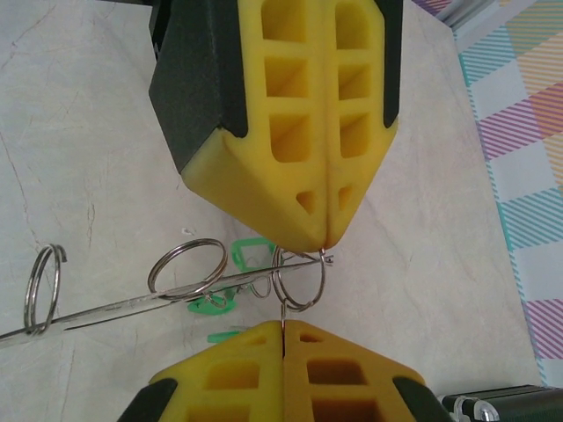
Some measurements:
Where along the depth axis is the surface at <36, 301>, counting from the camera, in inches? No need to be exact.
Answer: Looks like 9 inches.
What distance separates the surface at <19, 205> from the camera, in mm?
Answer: About 229 millimetres.
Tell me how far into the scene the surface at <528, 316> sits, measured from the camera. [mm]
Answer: Close to 564 millimetres.
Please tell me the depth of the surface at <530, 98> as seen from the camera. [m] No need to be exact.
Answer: Roughly 0.61 metres from the viewpoint.
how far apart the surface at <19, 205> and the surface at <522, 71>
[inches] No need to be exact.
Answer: About 31 inches.
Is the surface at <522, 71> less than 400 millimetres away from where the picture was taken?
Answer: no
